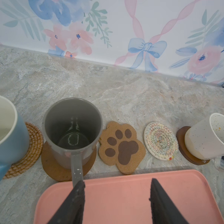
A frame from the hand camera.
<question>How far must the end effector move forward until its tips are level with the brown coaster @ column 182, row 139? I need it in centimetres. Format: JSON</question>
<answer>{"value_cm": 23.3}</answer>
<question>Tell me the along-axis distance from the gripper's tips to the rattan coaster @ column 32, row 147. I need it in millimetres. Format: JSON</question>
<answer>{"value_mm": 140}</answer>
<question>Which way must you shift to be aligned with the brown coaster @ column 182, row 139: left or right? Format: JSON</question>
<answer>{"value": "right"}</answer>
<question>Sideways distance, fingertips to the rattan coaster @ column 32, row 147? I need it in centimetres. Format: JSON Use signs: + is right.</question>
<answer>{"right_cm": -16.6}</answer>
